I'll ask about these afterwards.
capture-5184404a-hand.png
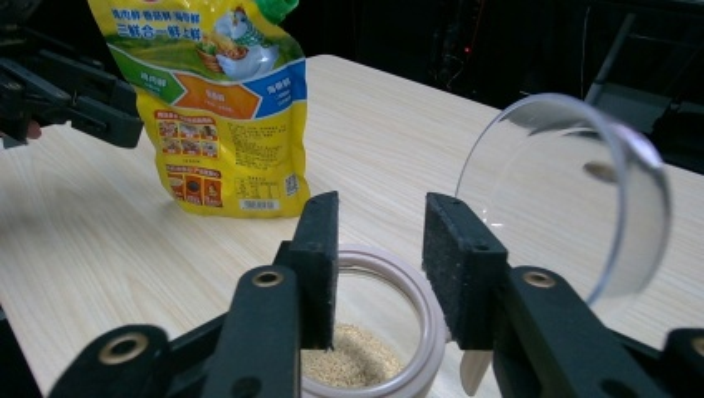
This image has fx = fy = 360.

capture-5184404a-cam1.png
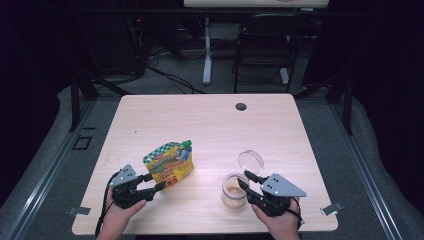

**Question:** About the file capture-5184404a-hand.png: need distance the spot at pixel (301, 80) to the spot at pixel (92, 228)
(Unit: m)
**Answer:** about 0.223 m

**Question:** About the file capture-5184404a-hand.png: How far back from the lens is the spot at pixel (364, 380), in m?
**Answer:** about 0.179 m

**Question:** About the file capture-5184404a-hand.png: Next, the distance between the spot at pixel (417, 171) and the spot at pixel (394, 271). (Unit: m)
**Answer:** about 0.255 m

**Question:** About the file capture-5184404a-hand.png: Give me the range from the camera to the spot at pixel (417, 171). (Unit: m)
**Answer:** about 0.408 m

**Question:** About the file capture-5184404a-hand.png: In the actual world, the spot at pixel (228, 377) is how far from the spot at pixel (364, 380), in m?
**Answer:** about 0.148 m

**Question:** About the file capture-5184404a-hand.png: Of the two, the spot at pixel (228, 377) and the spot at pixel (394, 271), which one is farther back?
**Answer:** the spot at pixel (394, 271)

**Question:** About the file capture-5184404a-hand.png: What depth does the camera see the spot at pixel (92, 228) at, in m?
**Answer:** about 0.309 m

